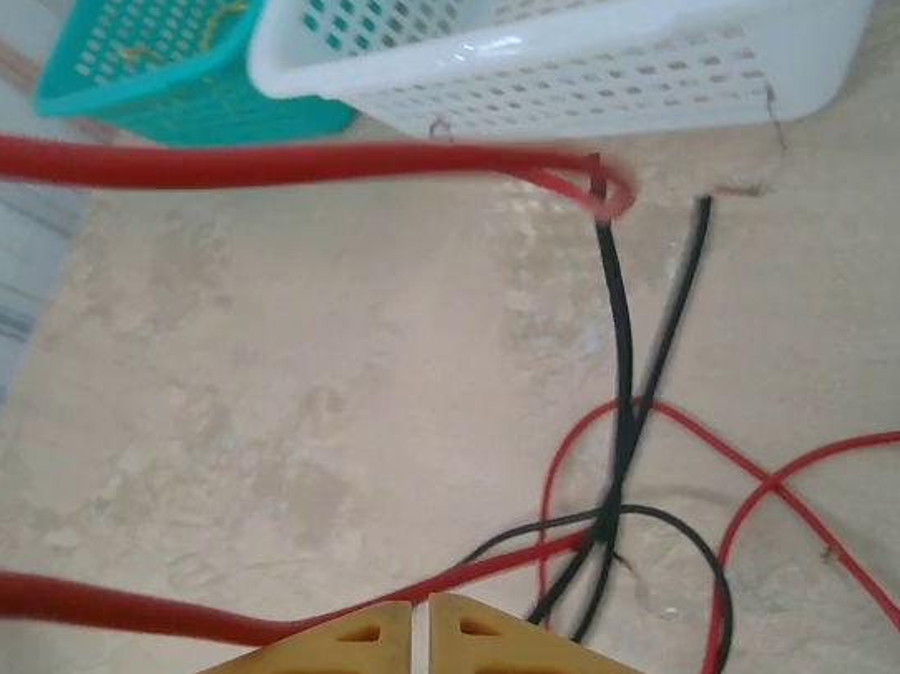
If the camera rolled a half turn around its lens axis, which side of the image would the teal basket located at x=173, y=100 be on, right or left?
right
To slide the teal basket located at x=173, y=100 away from the centre of the photo, which side of it should I push, left or right?
right
